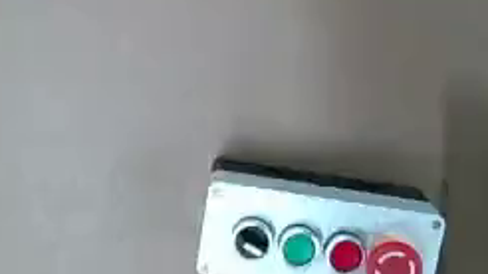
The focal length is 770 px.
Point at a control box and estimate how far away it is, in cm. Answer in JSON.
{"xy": [296, 231], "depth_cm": 54.0}
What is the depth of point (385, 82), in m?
0.596
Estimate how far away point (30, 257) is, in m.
0.622
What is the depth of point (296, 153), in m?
0.606
